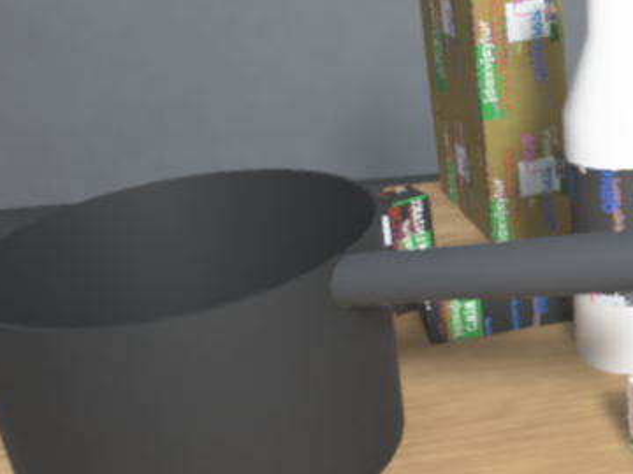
- camera range to the point at (618, 420): 45 centimeters
- the pot seen at (248, 374) z-depth: 38 centimeters
- d(the box seen at (496, 71), the bottle seen at (625, 148)): 20 centimeters
